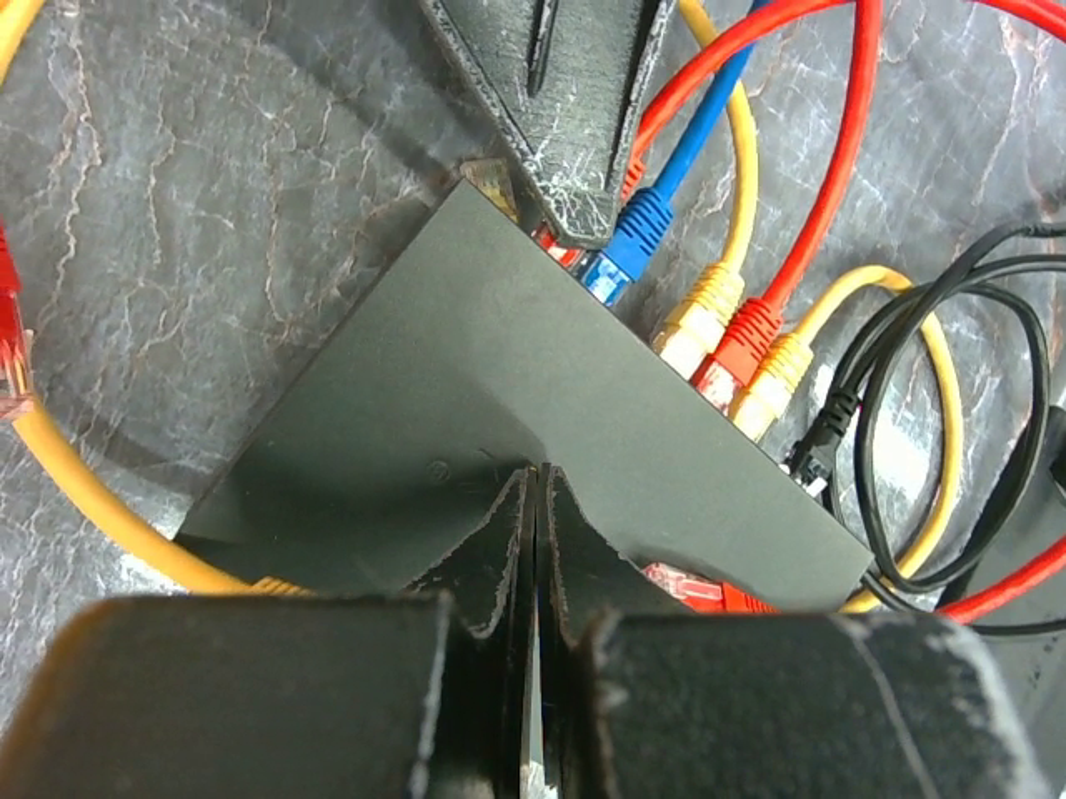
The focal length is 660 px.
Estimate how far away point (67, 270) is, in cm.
14.0
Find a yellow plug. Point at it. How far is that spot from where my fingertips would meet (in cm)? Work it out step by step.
Where the fingertips would meet: pixel (535, 484), depth ≈ 14.9 cm
Yellow plug: pixel (690, 333), depth ≈ 17.2 cm
Forward = object depth - fingertip depth = 17.2 - 14.9 = 2.3 cm
Right of the fingertips ≈ 4.1 cm
Down from the fingertips ≈ -3.7 cm
Distance = √(forward² + right² + down²) = √(2.3² + 4.1² + (-3.7)²) = 6.0 cm
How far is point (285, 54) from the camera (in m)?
0.154
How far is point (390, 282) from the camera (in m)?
0.138
